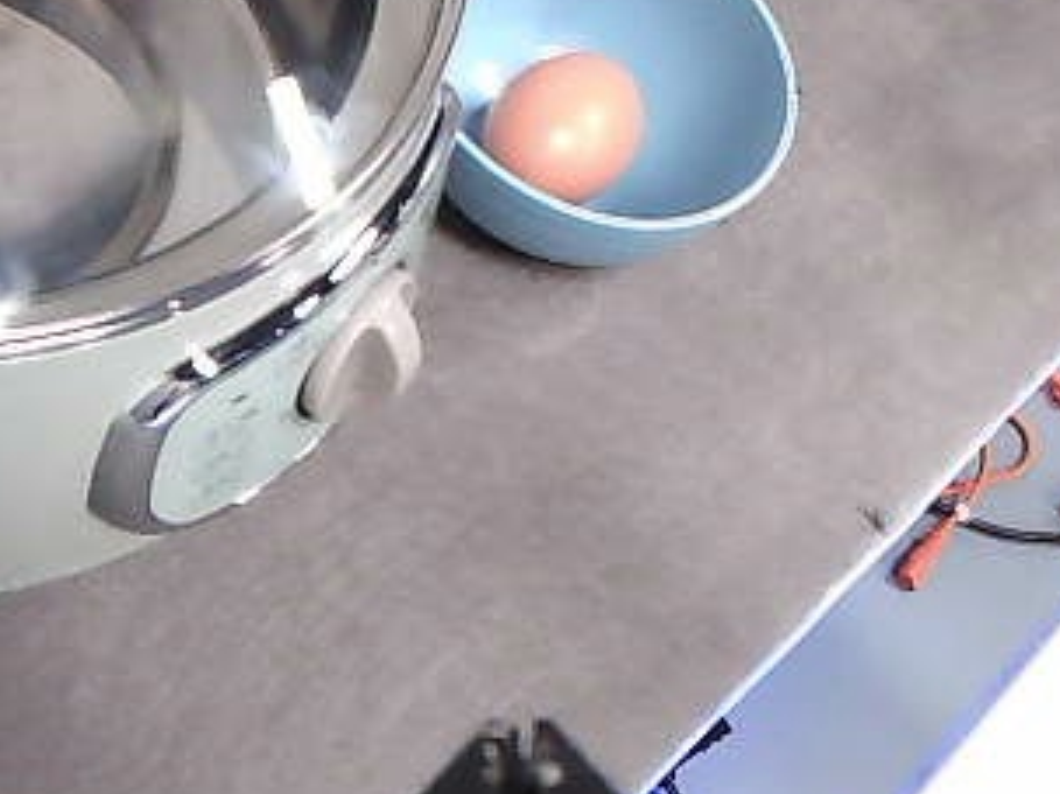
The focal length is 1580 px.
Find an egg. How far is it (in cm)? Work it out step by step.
Position in the image: (568, 127)
Opposite edges: (520, 74), (619, 173)
Span in the image = √((619 - 520)² + (173 - 74)²) = 140 px
Actual span ≈ 4.1 cm
Depth = focal length × actual span / span in the image = 1580 × 4.1 / 140 = 46.3 cm
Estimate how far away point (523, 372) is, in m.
0.47
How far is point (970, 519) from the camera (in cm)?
141.3
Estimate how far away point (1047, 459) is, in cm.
147.1
